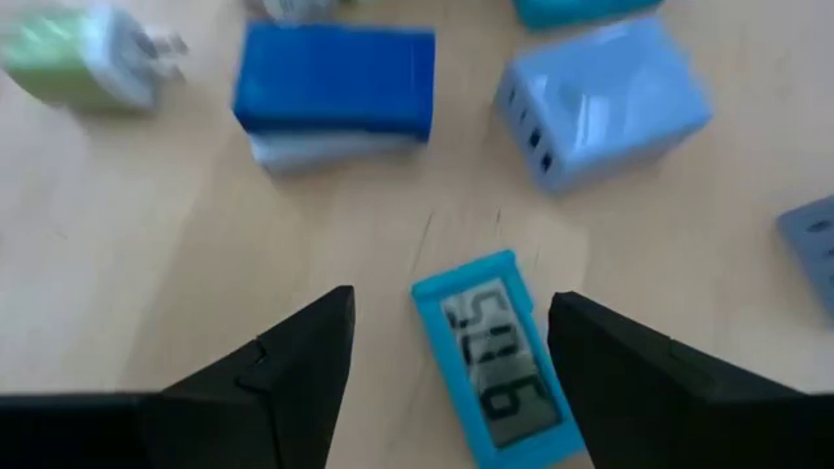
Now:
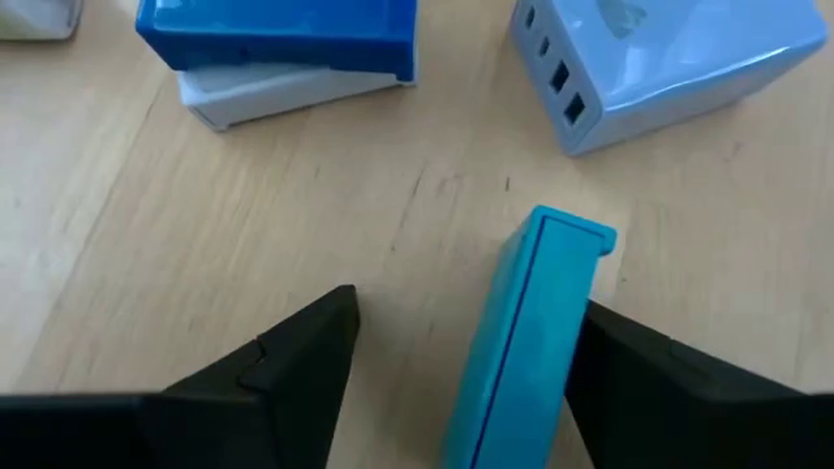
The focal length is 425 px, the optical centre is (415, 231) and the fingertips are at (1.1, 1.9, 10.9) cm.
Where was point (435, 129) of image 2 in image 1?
[444, 176]
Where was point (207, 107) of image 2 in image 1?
[274, 162]
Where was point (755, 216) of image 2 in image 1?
[678, 239]
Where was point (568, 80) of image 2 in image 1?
[540, 141]
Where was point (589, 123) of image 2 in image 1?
[557, 172]
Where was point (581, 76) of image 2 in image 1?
[550, 140]
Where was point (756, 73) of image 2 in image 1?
[670, 138]
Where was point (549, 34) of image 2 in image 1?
[526, 109]
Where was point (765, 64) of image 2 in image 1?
[675, 133]
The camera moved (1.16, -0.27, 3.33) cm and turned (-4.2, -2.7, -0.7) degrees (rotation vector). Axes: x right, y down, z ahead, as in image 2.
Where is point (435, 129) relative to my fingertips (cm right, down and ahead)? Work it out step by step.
In image 1: (444, 176)
Lens distortion: small
With the camera's turn undone = (444, 176) rotated by (4.2, 2.7, 0.7) degrees = (466, 144)
Parallax in x = 466 − 435 = 31 px
Pixels from centre = 466 − 415 = 51 px
Depth = (focal length × move right − pixels from centre × move ahead) / parallax = (425 × 1.16 − 51 × 3.33) / 31 = (493 − 169.83) / 31 = 323.17 / 31 = 10.4 cm
Right of the camera = (x − centre x) × depth / focal length = (435 − 415) × 10.4 / 425 = 0.5 cm
Down from the camera = (y − centre y) × depth / focal length = (129 − 231) × 10.4 / 425 = -2.5 cm
Offset = (right, down, depth) − fingertips = (0.5, -2.5, 10.4) − (1.1, 1.9, 10.9) = (-0.6, -4.4, -0.5) cm
Between the fingers? no
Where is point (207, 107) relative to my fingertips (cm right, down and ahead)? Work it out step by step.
In image 1: (274, 162)
Lens distortion: small
With the camera's turn undone = (274, 162) rotated by (4.2, 2.7, 0.7) degrees = (295, 129)
Parallax in x = 295 − 207 = 88 px
Pixels from centre = 295 − 415 = -120 px
Depth = (focal length × move right − pixels from centre × move ahead) / parallax = (425 × 1.16 − (-120) × 3.33) / 88 = (493 − (-399.6)) / 88 = 892.6 / 88 = 10.1 cm
Right of the camera = (x − centre x) × depth / focal length = (207 − 415) × 10.1 / 425 = -4.9 cm
Down from the camera = (y − centre y) × depth / focal length = (107 − 231) × 10.1 / 425 = -2.9 cm
Offset = (right, down, depth) − fingertips = (-4.9, -2.9, 10.1) − (1.1, 1.9, 10.9) = (-6.0, -4.8, -0.8) cm
Between the fingers? no
